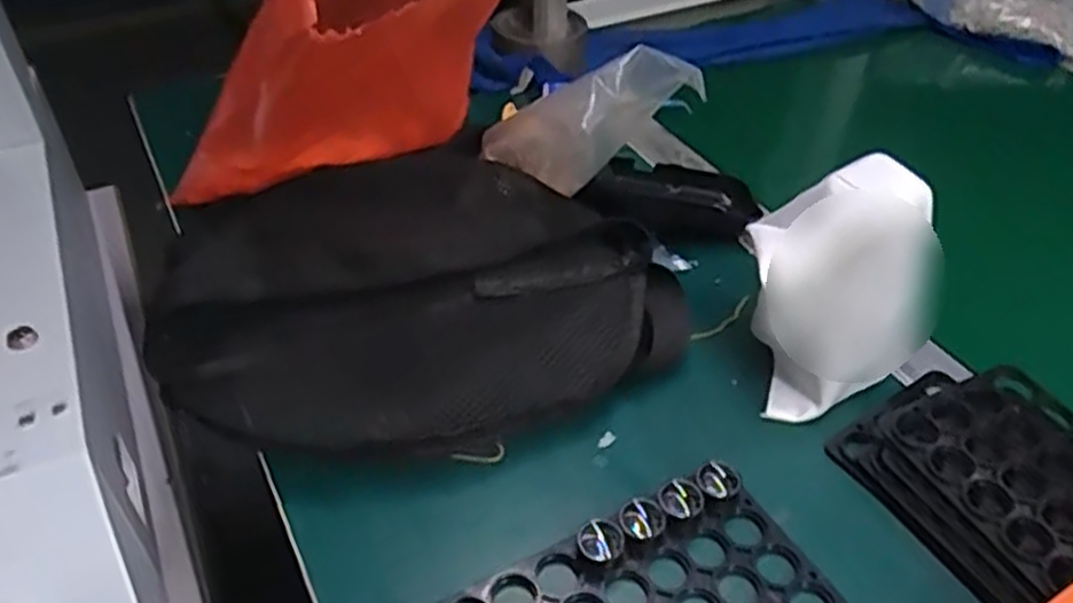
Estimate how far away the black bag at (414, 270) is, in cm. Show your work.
Edge pixels: (151, 373), (651, 236)
Real span: about 31.6 cm
Apparent span = sqrt((651 - 151)^2 + (373 - 236)^2) = 518 px
Focal length: about 840 px
Distance = focal length * real span / apparent span = 840 * 31.6 / 518 = 51.2 cm
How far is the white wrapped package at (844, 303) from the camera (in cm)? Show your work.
Edge pixels: (844, 166), (844, 400)
Real span: about 13.0 cm
Apparent span = 400 - 166 = 234 px
Distance = focal length * real span / apparent span = 840 * 13.0 / 234 = 46.7 cm
